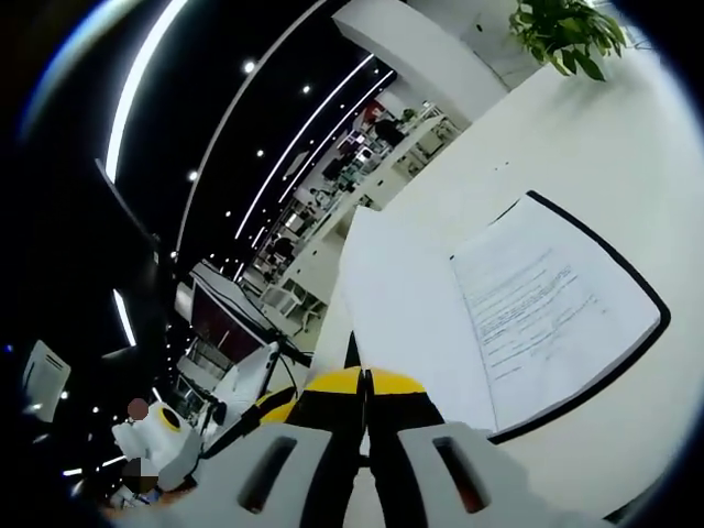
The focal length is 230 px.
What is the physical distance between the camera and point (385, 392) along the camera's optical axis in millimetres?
86

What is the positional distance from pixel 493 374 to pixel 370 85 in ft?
22.385

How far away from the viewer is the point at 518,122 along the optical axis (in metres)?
0.467

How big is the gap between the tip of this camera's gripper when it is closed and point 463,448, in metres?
0.085

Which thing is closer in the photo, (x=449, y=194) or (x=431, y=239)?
(x=431, y=239)

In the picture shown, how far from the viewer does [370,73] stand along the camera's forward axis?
4542 millimetres

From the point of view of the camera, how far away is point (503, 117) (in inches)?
23.02

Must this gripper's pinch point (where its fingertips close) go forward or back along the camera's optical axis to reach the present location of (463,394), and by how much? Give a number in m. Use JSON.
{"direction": "forward", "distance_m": 0.081}

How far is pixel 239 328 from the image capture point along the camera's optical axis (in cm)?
48.2

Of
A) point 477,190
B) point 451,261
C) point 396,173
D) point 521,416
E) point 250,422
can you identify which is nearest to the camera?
point 521,416

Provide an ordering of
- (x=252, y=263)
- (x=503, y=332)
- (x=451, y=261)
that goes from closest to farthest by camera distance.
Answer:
(x=503, y=332), (x=451, y=261), (x=252, y=263)

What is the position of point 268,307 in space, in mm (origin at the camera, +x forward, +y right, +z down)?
(3346, -1413, 571)

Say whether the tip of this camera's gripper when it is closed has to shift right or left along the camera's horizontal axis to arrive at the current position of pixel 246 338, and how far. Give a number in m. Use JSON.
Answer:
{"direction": "left", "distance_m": 0.280}

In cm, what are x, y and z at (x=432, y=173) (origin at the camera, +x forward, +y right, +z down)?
(83.3, 28.3, -38.3)

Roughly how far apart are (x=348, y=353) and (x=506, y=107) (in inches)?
40.59

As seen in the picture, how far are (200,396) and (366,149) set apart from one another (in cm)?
465.8

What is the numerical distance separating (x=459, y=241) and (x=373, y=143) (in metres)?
4.861

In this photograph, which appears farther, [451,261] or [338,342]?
[338,342]

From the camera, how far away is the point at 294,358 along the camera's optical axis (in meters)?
0.684

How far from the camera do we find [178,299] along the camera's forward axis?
3.688 meters

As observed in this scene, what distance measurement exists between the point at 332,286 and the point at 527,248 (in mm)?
2702

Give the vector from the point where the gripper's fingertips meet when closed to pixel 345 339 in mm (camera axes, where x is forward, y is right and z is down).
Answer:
(416, -40, 104)

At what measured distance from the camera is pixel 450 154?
798 mm

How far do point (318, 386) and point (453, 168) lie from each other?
0.770 meters

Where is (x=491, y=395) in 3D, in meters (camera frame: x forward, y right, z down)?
(0.178, 0.127, 0.123)

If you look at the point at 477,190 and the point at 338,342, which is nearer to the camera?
the point at 477,190

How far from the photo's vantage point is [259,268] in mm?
5554
